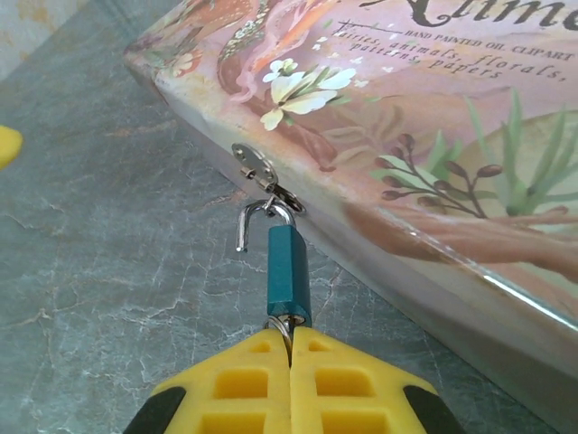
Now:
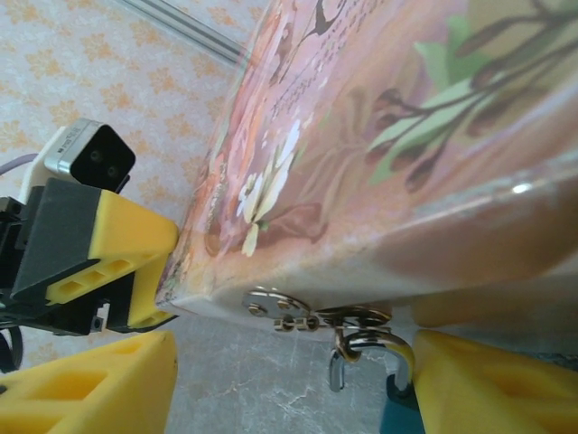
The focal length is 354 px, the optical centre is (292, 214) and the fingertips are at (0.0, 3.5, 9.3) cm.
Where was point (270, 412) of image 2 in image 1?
[115, 329]
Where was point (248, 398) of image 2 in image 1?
[75, 321]
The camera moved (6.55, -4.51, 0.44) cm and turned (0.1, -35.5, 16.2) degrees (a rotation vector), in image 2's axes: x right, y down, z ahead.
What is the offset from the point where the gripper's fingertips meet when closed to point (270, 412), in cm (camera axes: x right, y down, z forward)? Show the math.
Match in image 1: (115, 329)
Lens distortion: small
Corrected for the turn = (115, 329) rotated by (-0.1, 35.5, -16.2) degrees = (381, 333)
Disparity in x = 381 - 270 = 111 px
Pixels from centre = 381 - 292 = 89 px
Depth = (focal length · move right - pixels from centre · move ahead) / disparity = (354 · 6.55 - 89 · 0.44) / 111 = (2318.7 - 39.16) / 111 = 2279.54 / 111 = 20.5 cm
Right of the camera = (x - centre x) · depth / focal length = (270 - 292) · 20.5 / 354 = -1.3 cm
Down from the camera = (y - centre y) · depth / focal length = (412 - 214) · 20.5 / 354 = 11.5 cm
Offset = (right, down, depth) - fingertips = (-1.3, 11.5, 20.5) - (0.0, 3.5, 9.3) = (-1.3, 8.0, 11.2) cm
Between the fingers? no
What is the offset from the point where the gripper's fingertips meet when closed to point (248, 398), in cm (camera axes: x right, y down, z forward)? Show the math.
Match in image 1: (75, 321)
Lens distortion: small
Corrected for the turn = (75, 321) rotated by (-0.1, 35.5, -16.2) degrees = (347, 328)
Disparity in x = 347 - 248 = 99 px
Pixels from centre = 347 - 292 = 55 px
Depth = (focal length · move right - pixels from centre · move ahead) / disparity = (354 · 6.55 - 55 · 0.44) / 99 = (2318.7 - 24.2) / 99 = 2294.5 / 99 = 23.2 cm
Right of the camera = (x - centre x) · depth / focal length = (248 - 292) · 23.2 / 354 = -2.9 cm
Down from the camera = (y - centre y) · depth / focal length = (398 - 214) · 23.2 / 354 = 12.1 cm
Offset = (right, down, depth) - fingertips = (-2.9, 12.1, 23.2) - (0.0, 3.5, 9.3) = (-2.9, 8.6, 13.9) cm
Between the fingers? no
